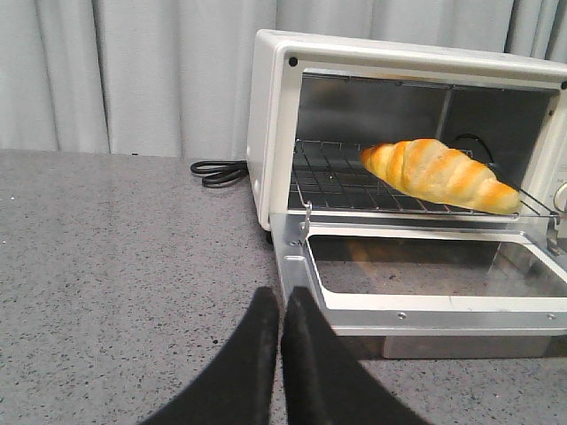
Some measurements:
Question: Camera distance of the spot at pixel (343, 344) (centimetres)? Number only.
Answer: 8.4

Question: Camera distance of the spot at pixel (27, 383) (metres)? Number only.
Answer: 0.274

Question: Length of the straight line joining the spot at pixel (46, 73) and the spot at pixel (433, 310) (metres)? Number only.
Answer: 0.594

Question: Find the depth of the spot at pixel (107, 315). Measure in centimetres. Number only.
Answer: 33.9

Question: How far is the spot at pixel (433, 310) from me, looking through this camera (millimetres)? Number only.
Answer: 326

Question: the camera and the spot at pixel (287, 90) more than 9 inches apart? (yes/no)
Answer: Yes

